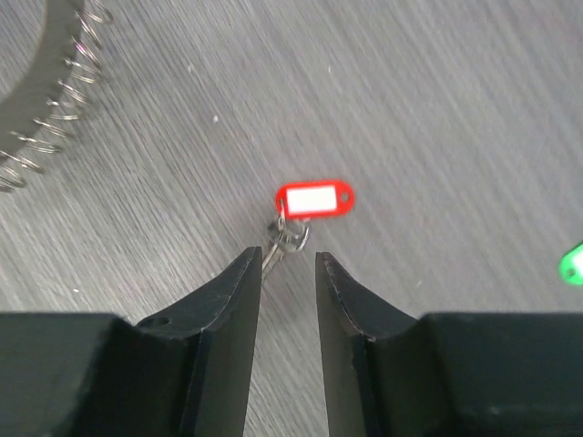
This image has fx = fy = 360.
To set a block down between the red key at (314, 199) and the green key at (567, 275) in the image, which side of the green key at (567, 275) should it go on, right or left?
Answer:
left
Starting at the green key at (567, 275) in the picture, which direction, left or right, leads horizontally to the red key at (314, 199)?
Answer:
left
